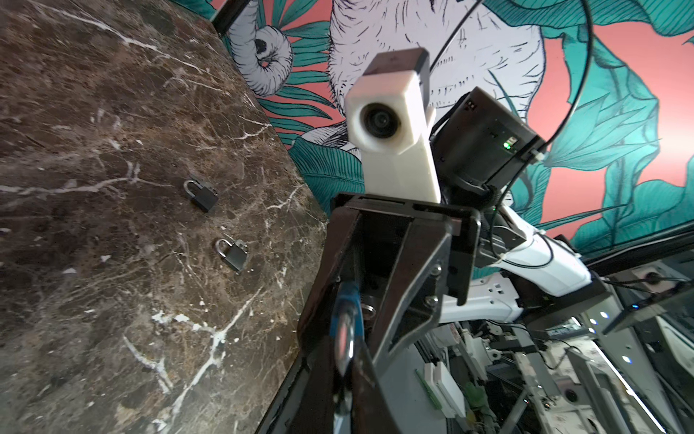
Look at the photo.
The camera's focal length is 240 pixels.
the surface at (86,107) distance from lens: 30.6cm
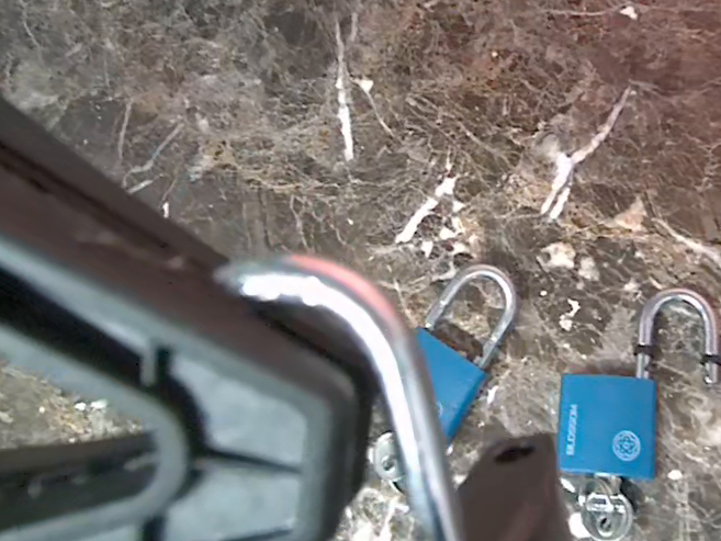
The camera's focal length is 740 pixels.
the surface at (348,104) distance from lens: 39.6cm
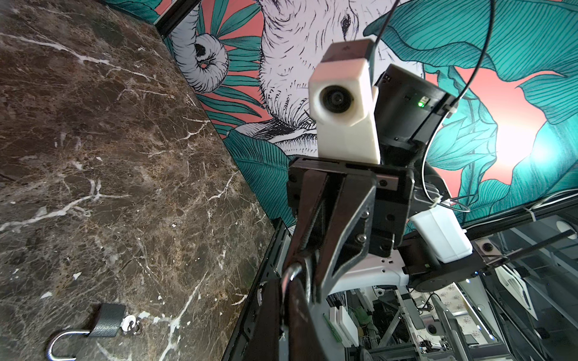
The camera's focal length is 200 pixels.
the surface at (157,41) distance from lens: 58.3cm
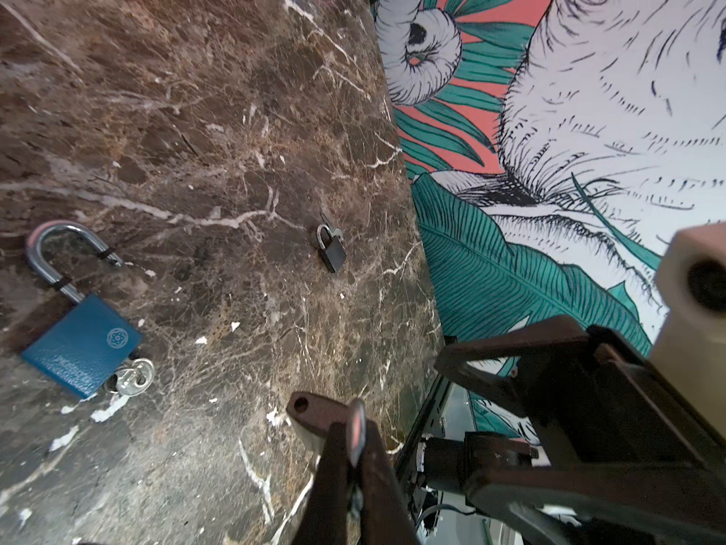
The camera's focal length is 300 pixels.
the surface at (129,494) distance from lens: 16.8cm
